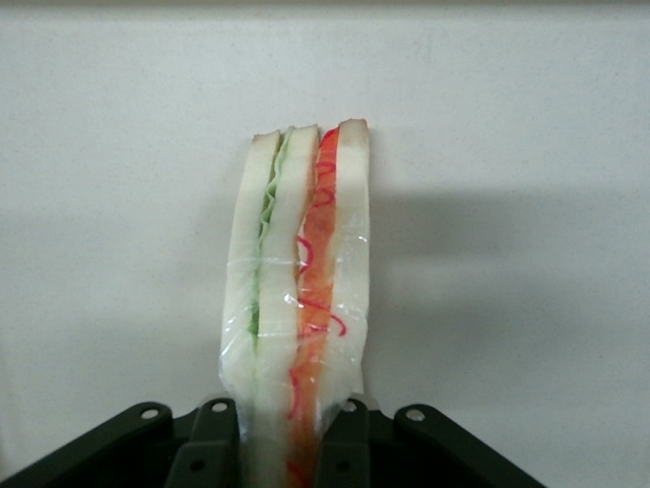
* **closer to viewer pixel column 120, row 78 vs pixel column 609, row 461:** pixel column 120, row 78
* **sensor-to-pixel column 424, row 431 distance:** 10.4 cm
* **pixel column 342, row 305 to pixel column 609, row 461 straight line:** 20.2 cm
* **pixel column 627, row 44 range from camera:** 16.3 cm
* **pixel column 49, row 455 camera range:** 9.5 cm
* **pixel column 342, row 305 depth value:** 12.0 cm
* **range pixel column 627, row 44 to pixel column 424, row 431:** 17.6 cm
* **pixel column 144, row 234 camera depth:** 18.9 cm
